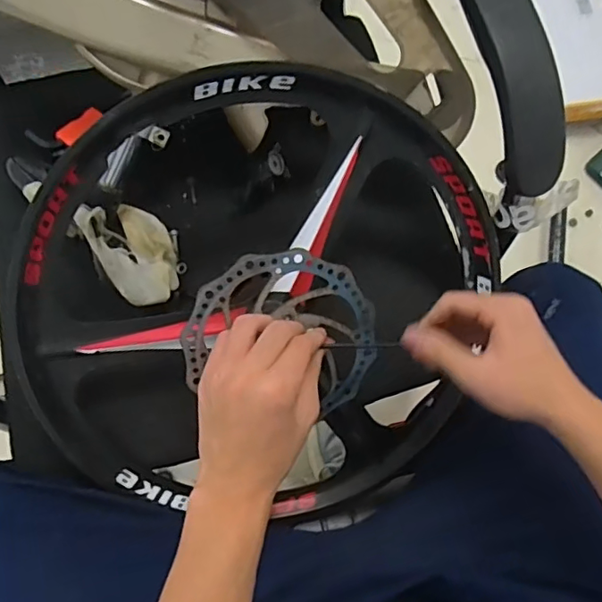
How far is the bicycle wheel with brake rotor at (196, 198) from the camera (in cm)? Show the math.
Edges: (3, 286), (498, 283)
True size ≈ 41.3 cm
Apparent size = √((498 - 3)² + (286 - 283)²) = 495 px
Focal length ≈ 550 px
Depth = focal length · true size / apparent size = 550 · 41.3 / 495 = 45.9 cm
